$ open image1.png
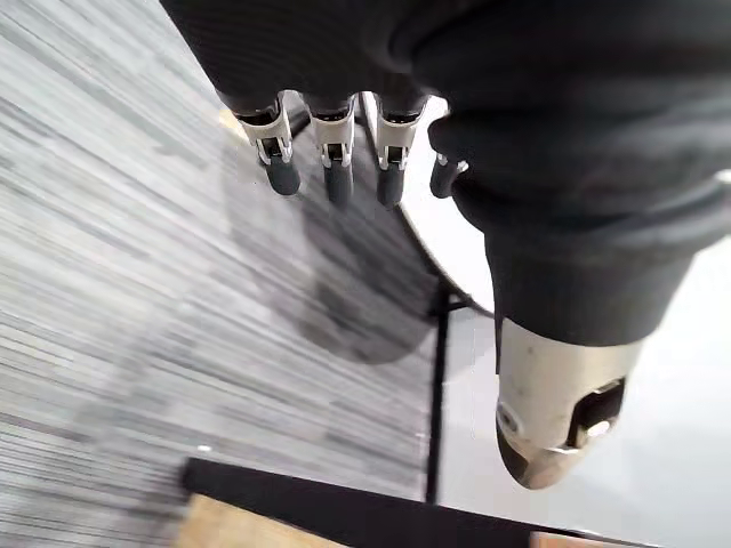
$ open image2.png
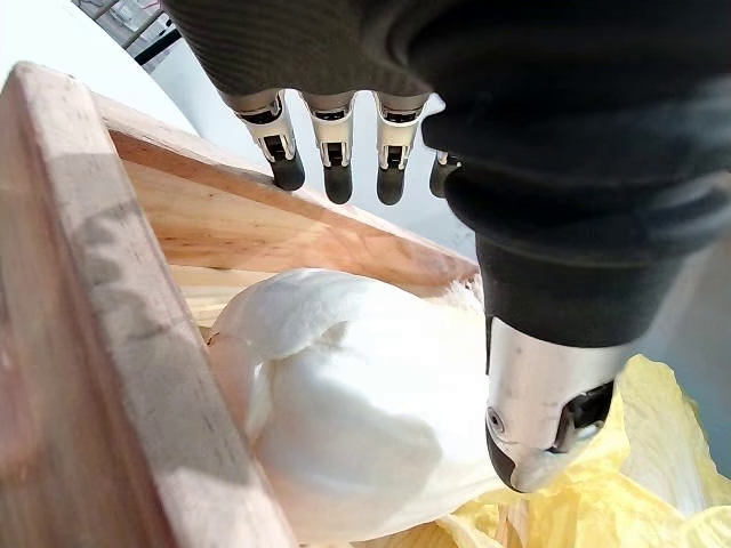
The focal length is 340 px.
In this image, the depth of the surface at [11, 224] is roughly 7 cm.
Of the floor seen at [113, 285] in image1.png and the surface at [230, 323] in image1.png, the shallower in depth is the floor seen at [113, 285] in image1.png.
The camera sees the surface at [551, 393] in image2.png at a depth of 7 cm.
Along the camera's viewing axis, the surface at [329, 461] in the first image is 83 cm out.
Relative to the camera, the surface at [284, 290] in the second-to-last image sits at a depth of 81 cm.
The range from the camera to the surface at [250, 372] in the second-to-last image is 73 cm.
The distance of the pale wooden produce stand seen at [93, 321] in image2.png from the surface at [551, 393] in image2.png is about 9 cm.
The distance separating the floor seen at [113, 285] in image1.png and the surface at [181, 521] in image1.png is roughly 43 cm.
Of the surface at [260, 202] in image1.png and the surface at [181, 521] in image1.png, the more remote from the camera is the surface at [260, 202] in image1.png.
